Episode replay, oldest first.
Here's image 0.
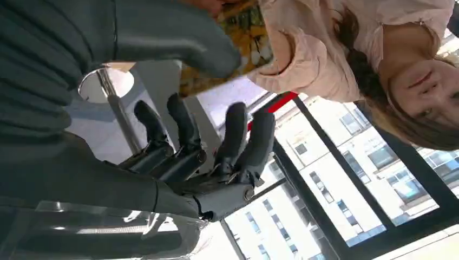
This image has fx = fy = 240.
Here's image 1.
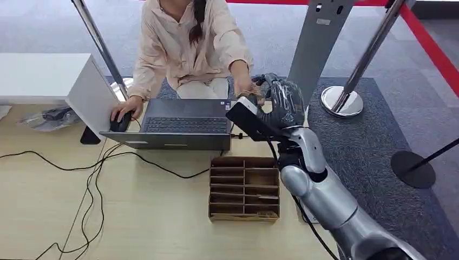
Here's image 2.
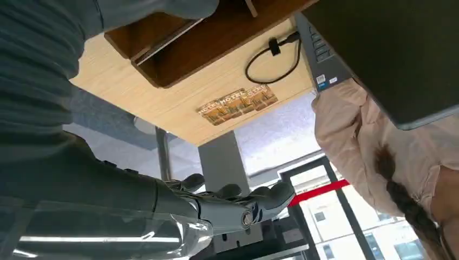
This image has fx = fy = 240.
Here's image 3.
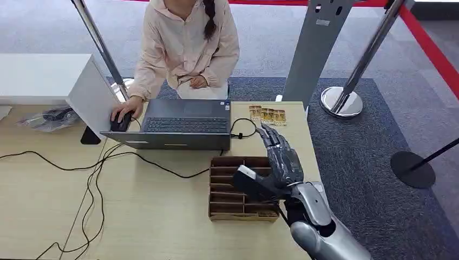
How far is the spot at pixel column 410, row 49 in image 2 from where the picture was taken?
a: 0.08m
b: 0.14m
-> b: 0.14m
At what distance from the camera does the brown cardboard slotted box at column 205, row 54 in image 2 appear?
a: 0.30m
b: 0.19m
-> b: 0.19m
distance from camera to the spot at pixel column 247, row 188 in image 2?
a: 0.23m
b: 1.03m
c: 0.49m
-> b: 1.03m
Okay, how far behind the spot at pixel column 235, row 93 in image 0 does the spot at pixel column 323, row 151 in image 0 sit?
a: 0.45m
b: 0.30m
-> a: 0.45m
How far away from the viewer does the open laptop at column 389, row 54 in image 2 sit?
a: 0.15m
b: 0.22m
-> a: 0.15m
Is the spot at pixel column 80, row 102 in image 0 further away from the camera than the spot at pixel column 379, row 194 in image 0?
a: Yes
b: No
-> b: No
